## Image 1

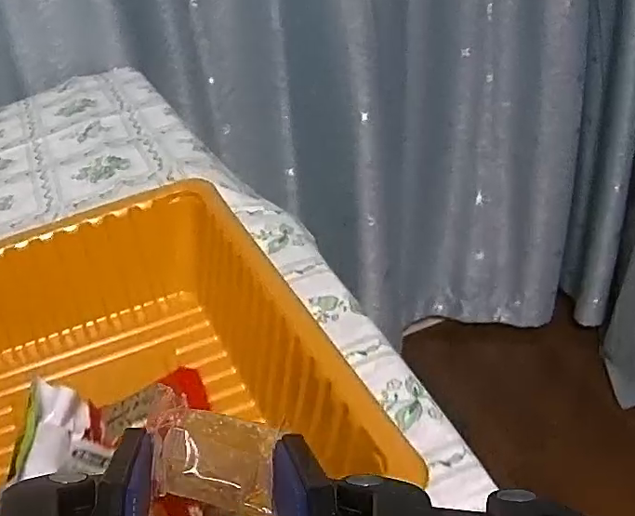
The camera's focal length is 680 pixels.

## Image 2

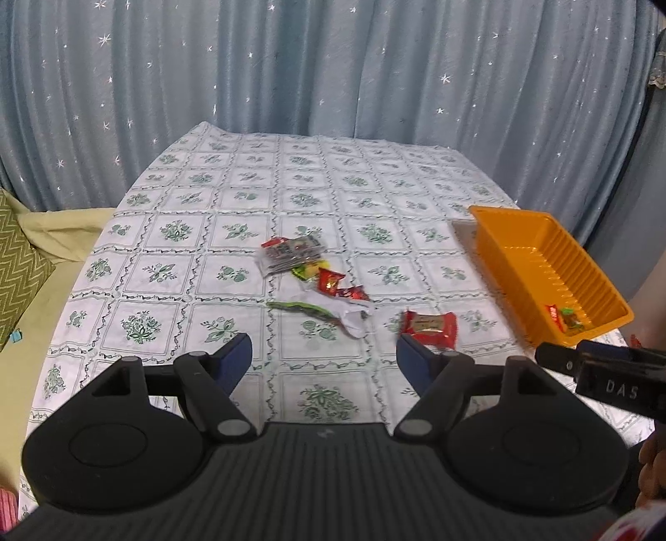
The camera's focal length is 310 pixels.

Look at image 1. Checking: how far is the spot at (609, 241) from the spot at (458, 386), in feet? About 1.4ft.
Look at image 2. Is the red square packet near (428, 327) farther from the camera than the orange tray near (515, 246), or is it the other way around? The more distant is the orange tray.
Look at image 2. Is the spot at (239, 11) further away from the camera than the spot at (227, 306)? Yes.
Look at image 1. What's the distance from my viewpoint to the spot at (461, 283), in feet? Its depth is about 4.7ft.
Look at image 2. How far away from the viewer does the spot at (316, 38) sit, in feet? It's roughly 2.1ft from the lens.
